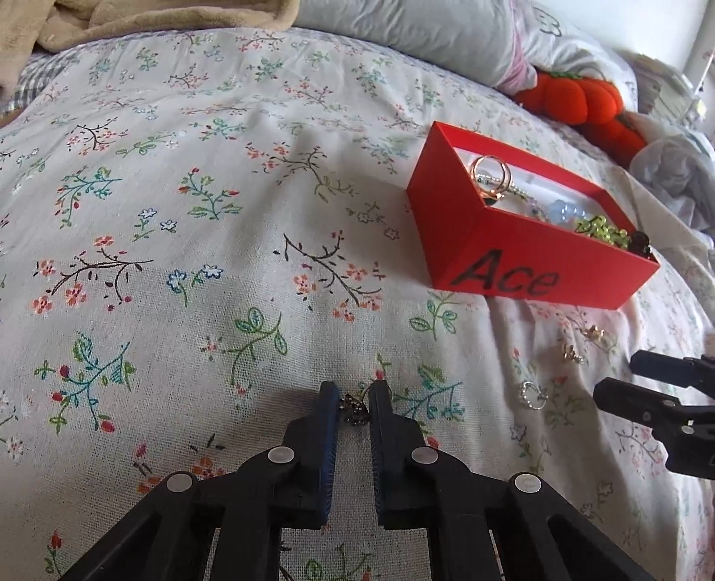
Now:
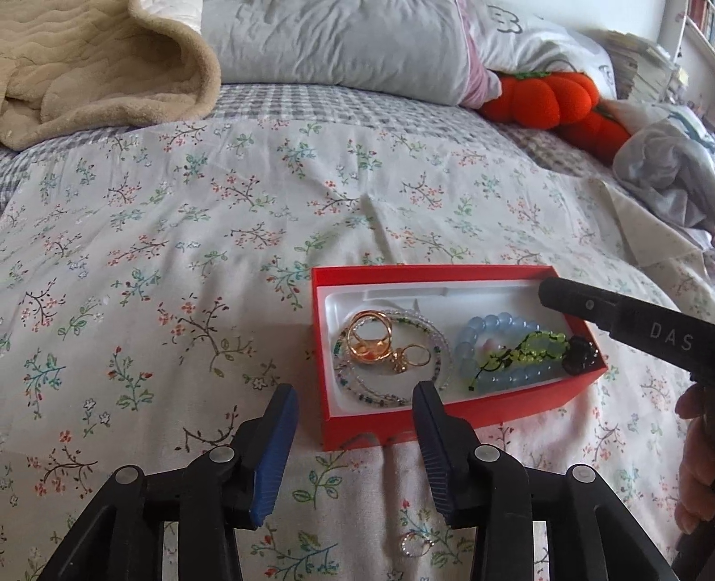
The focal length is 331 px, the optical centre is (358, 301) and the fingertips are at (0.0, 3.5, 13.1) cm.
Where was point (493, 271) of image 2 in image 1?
[566, 176]
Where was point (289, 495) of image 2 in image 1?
[405, 324]
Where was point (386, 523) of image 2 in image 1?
[502, 369]
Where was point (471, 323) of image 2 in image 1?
[556, 203]
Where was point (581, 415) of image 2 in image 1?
[632, 322]
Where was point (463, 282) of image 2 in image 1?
[543, 178]
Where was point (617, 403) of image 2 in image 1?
[653, 328]
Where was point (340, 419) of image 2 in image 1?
[492, 214]
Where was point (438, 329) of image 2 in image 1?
[533, 198]
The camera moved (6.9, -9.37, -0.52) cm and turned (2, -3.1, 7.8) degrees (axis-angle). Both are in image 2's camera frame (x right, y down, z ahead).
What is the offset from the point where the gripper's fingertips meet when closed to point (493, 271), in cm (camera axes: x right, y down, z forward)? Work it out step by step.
Match in image 1: (566, 176)
Lens distortion: too large to triangulate
Estimated depth: about 21.1 cm
Right of the camera: about 9.2 cm
Down from the camera: about -2.0 cm
Offset = (right, down, depth) - fingertips = (9.2, -2.0, 21.1) - (0.0, 3.5, 13.1) = (9.2, -5.5, 8.0) cm
Between the fingers? no
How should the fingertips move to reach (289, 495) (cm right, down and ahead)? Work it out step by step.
Match in image 1: (405, 324)
Lens distortion: too large to triangulate
Estimated depth: about 15.4 cm
Right of the camera: about -3.7 cm
Down from the camera: about 10.5 cm
Offset = (right, down, depth) - fingertips = (-3.7, 10.5, 15.4) - (0.0, 3.5, 13.1) = (-3.7, 7.0, 2.3) cm
Between the fingers? no
